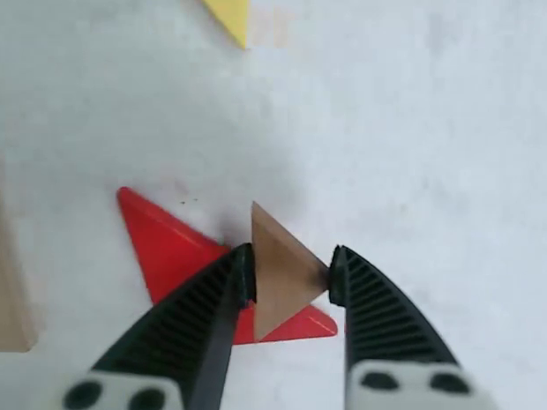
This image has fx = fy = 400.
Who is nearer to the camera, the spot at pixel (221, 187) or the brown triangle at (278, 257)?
The brown triangle at (278, 257) sits closer.
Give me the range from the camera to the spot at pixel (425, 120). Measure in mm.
125 mm, roughly.
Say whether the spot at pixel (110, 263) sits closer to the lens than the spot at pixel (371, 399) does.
nope
